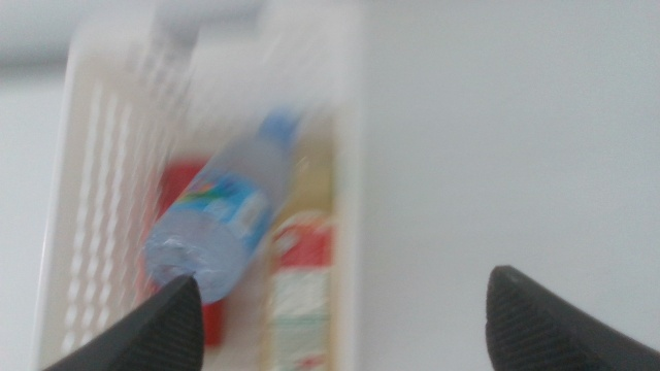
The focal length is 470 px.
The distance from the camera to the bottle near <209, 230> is 29.0 cm.
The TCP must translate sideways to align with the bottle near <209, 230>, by 7.9 cm to the left.
